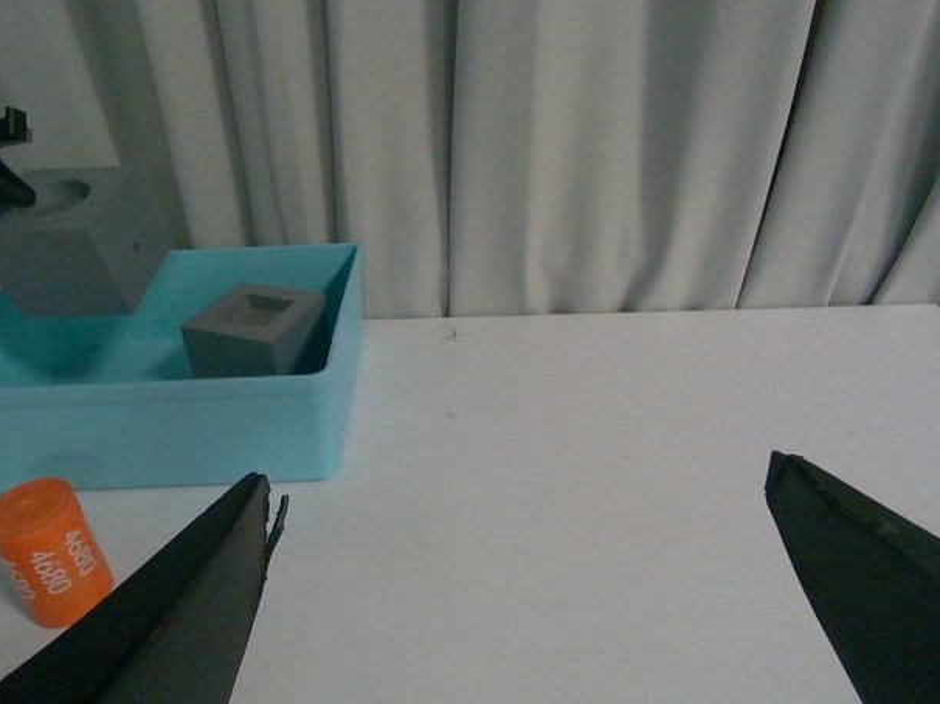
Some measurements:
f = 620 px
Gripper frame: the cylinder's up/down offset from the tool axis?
20.3 cm down
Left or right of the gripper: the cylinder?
left
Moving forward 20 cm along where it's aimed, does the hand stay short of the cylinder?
no
